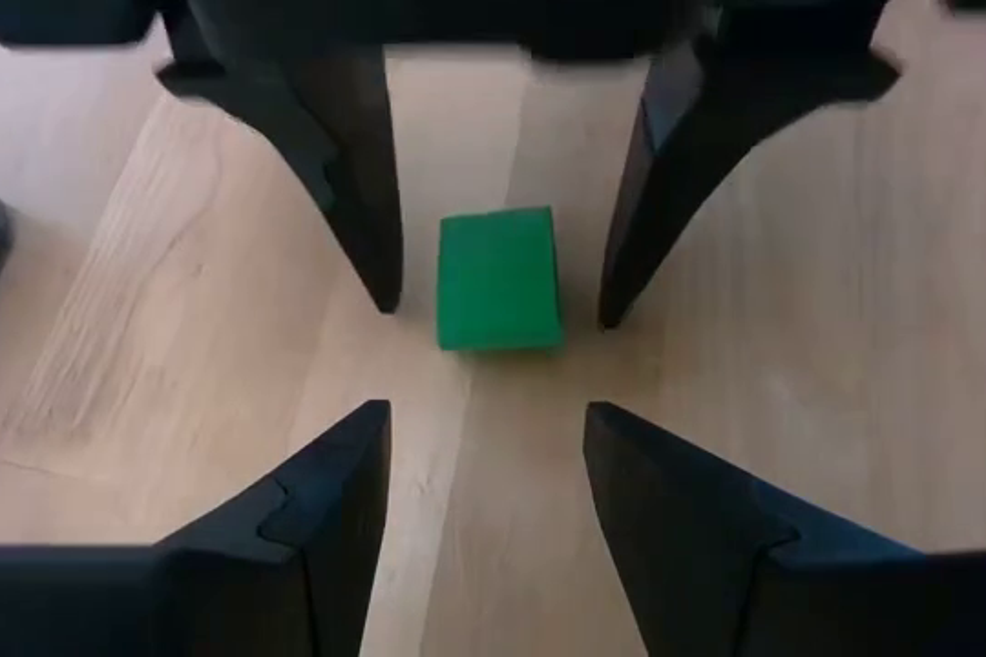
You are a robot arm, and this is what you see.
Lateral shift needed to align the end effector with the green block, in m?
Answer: 0.005m right.
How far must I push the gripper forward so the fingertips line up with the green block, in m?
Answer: 0.043m.
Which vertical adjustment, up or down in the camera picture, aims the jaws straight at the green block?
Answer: Up.
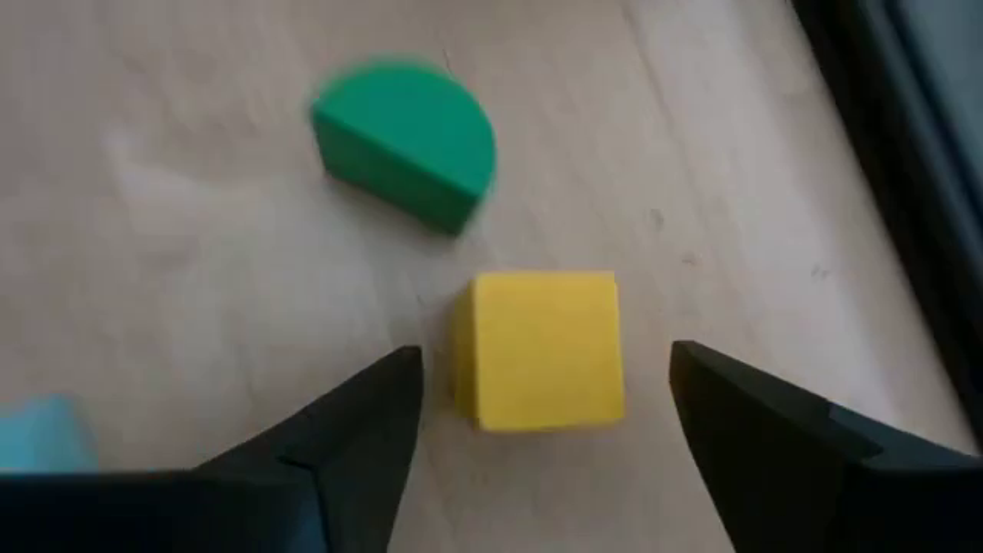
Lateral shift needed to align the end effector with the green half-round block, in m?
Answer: 0.027m left.
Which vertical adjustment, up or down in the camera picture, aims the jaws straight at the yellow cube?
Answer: Up.
